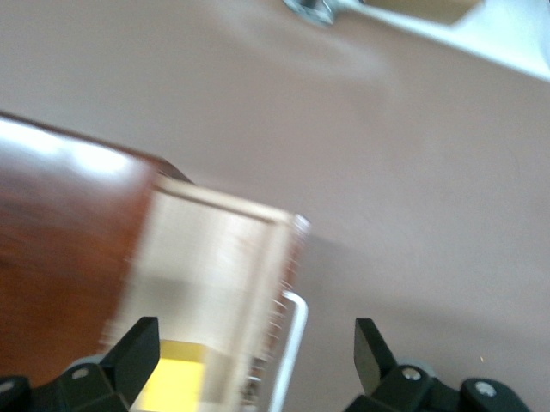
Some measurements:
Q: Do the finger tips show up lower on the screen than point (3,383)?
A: No.
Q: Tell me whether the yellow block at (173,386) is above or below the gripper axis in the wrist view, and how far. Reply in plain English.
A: That's 11.8cm down, gripper frame.
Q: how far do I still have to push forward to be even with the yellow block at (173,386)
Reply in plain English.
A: The yellow block at (173,386): 13.8cm.
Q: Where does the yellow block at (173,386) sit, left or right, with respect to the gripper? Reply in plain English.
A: Left, that's it.
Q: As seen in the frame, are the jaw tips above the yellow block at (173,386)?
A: Yes.
